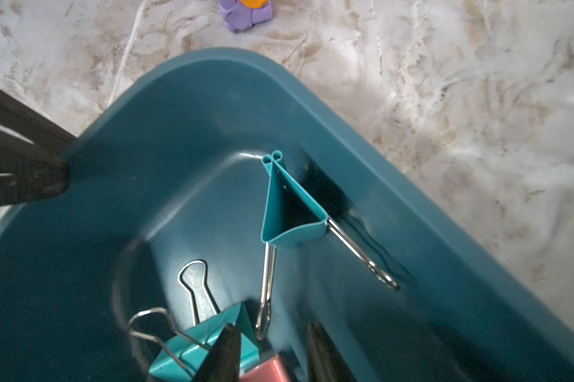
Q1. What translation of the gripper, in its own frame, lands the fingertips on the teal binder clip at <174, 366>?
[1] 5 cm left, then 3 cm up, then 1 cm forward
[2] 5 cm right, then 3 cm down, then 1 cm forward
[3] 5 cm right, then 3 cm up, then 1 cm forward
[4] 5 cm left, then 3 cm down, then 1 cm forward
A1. 4

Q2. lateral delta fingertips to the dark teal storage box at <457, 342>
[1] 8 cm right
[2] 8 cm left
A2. 1

